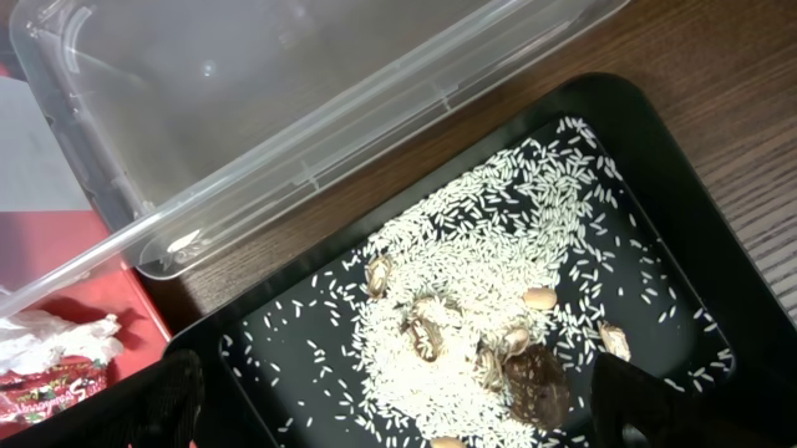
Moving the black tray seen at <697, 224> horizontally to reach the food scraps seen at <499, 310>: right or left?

Left

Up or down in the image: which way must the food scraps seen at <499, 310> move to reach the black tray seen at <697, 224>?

Up

